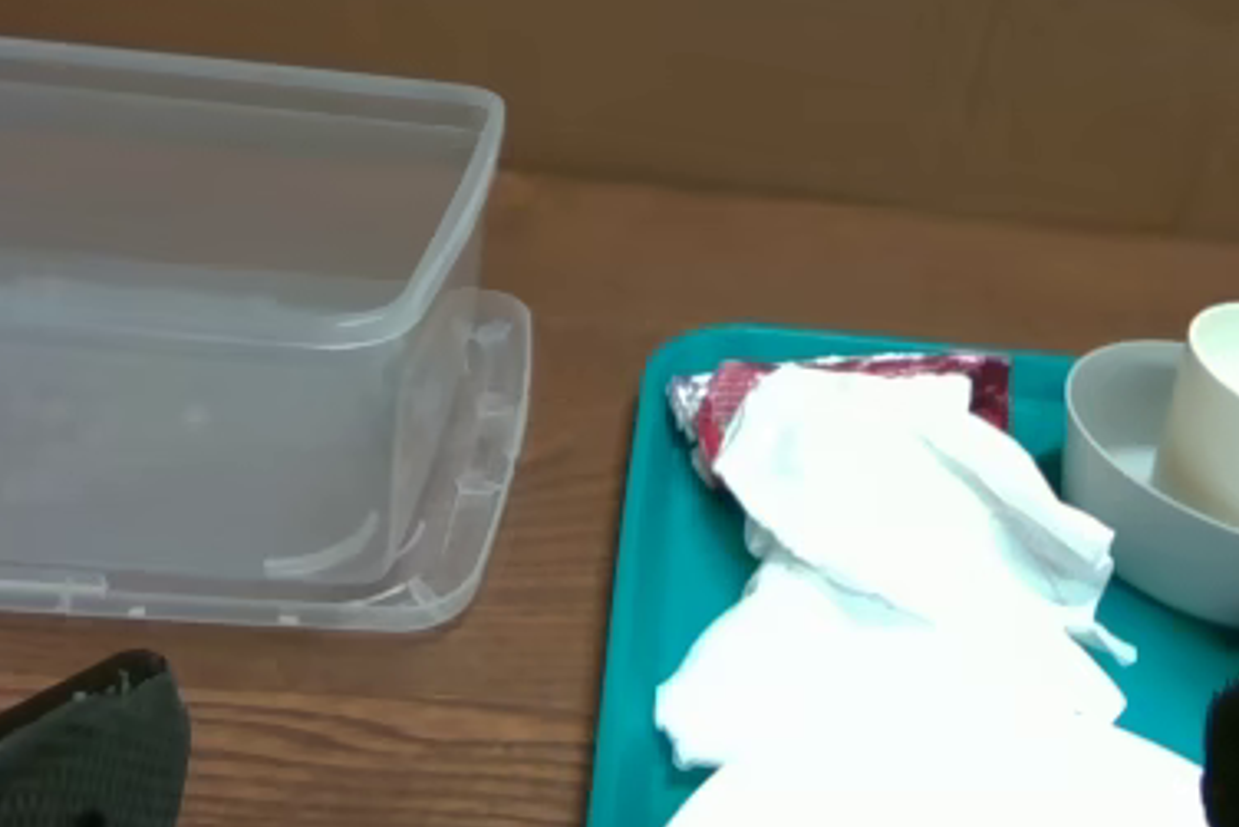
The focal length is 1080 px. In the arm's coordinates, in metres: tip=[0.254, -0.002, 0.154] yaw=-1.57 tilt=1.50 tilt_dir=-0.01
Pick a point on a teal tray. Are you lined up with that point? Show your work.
Teal tray: at (687, 565)
Spot straight below the gripper: below the picture
Error right in the picture ≈ 0.015 m
Error up in the picture ≈ 0.196 m
Picture right, in the arm's axes = (cos(yaw), sin(yaw)) = (cos(-1.57), sin(-1.57)) = (0.001, -1.000)
Picture up, in the arm's axes = (-sin(yaw), cos(yaw)) = (1.000, 0.001)
Move = error right × picture right + error up × picture up = 0.015 × (0.001, -1.000) + 0.196 × (1.000, 0.001) = (0.196, -0.015) m
Target = tip + move = (0.254, -0.002) + (0.196, -0.015) = (0.450, -0.017) m
Length of the move = √(0.196² + (-0.015)²) = 0.197 m
Lined up (within 0.02 m)? 0.197 ≥ 0.02, so no
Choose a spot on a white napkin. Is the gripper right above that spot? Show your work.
White napkin: at (914, 611)
Spot straight below the gripper: below the picture
Error right in the picture ≈ 0.080 m
Error up in the picture ≈ 0.164 m
Picture right, in the arm's axes = (cos(yaw), sin(yaw)) = (cos(-1.57), sin(-1.57)) = (0.001, -1.000)
Picture up, in the arm's axes = (-sin(yaw), cos(yaw)) = (1.000, 0.001)
Move = error right × picture right + error up × picture up = 0.080 × (0.001, -1.000) + 0.164 × (1.000, 0.001) = (0.164, -0.080) m
Target = tip + move = (0.254, -0.002) + (0.164, -0.080) = (0.418, -0.082) m
Length of the move = √(0.164² + (-0.080)²) = 0.182 m
Lined up (within 0.02 m)? 0.182 ≥ 0.02, so no
